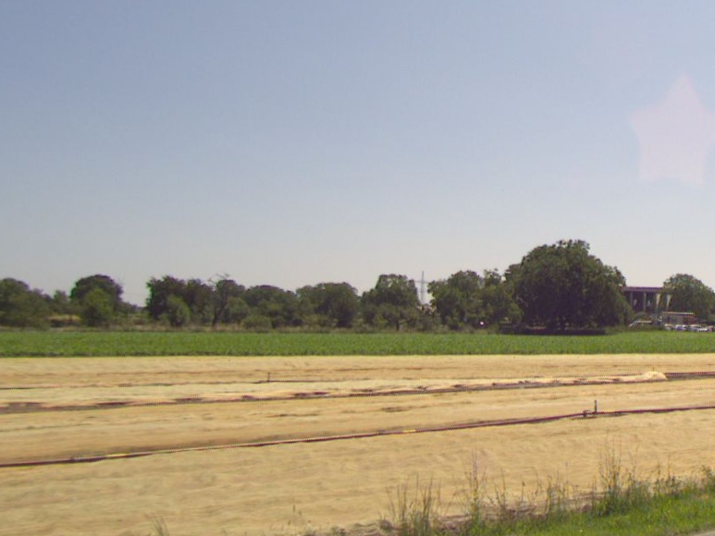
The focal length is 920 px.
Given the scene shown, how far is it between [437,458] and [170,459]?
173 inches

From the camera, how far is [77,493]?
1283 cm

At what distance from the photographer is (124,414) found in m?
23.8

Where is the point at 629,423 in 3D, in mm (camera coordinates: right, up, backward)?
(6232, -3441, -20274)

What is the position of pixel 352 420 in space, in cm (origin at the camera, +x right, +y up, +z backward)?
(-5, -349, -2208)

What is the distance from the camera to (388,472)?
1349 cm

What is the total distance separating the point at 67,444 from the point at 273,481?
562 centimetres

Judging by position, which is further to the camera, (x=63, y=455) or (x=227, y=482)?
(x=63, y=455)

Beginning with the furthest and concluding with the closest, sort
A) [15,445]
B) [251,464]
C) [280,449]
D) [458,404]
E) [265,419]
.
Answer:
[458,404] → [265,419] → [15,445] → [280,449] → [251,464]

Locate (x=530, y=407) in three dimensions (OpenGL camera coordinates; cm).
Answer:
(478, -370, -2478)

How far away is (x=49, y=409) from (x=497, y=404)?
40.1ft

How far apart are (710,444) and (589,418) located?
5.76m

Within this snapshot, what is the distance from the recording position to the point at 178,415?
2307 cm

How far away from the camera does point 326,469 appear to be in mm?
14347

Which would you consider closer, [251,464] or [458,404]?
[251,464]

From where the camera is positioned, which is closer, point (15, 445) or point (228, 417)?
point (15, 445)

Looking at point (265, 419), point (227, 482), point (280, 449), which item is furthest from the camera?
point (265, 419)

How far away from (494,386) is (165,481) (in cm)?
2105

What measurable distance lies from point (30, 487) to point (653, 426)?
40.3ft

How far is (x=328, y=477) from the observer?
13.2 m

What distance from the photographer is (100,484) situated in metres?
13.2

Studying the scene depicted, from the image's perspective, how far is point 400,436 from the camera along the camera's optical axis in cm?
1848

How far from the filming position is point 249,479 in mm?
13835
